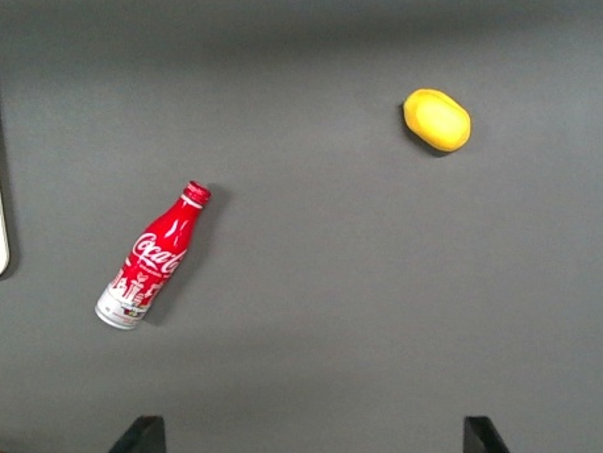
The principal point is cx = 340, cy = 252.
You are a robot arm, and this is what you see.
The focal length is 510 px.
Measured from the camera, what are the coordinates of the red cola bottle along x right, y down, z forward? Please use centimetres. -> -21.0, 0.8, 56.7
